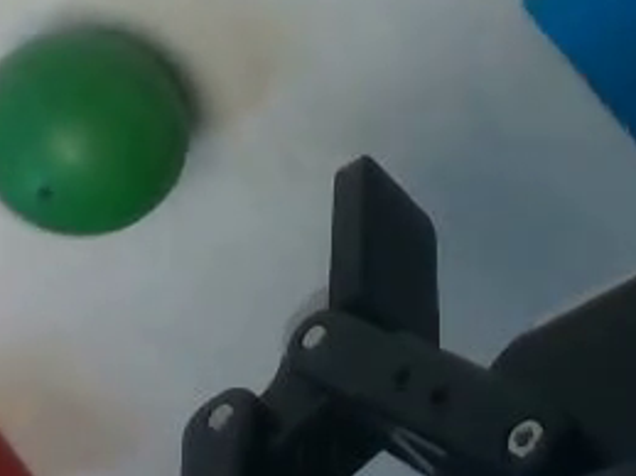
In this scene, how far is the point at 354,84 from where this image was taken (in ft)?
1.05

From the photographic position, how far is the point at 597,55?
23.0cm

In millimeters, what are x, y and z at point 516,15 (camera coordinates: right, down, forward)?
(40, -45, 303)

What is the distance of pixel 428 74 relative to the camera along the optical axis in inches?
12.44

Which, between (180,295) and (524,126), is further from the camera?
(180,295)

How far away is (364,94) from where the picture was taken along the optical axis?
32.2 centimetres

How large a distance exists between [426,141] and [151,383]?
0.11 meters

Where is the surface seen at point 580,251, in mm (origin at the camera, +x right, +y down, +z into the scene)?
(61, 3, 342)

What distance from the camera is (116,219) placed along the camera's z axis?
0.31 meters

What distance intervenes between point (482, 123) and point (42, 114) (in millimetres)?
93

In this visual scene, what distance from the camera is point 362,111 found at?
0.33 m

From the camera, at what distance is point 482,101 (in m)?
0.32

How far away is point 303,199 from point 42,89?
0.07 metres

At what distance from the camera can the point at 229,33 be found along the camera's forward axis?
12.49 inches

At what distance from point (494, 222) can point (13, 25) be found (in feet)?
0.37

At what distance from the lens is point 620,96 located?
0.770 feet

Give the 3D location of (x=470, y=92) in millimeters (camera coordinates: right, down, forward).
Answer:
(32, -31, 317)

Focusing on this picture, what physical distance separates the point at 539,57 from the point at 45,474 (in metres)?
0.20
